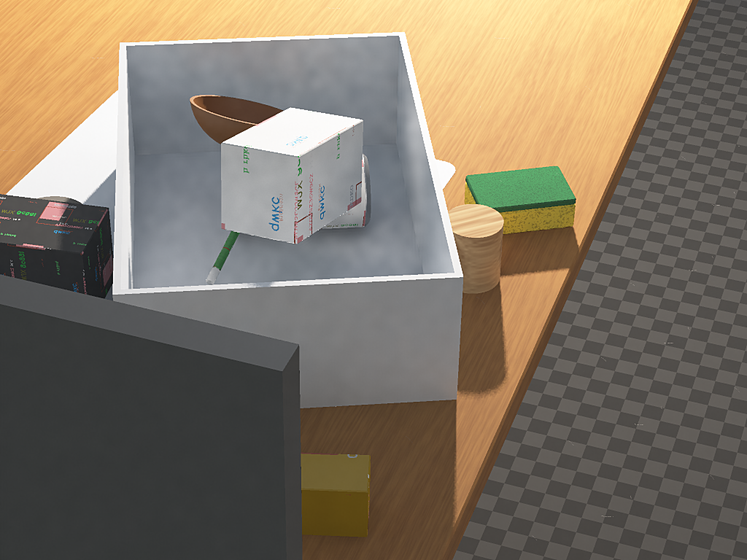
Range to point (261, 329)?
1.33 m
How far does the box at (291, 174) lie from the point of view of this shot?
1.38 m
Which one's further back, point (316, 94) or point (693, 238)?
Point (693, 238)
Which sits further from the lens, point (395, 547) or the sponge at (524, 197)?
The sponge at (524, 197)
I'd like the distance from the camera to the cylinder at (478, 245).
1.47 m
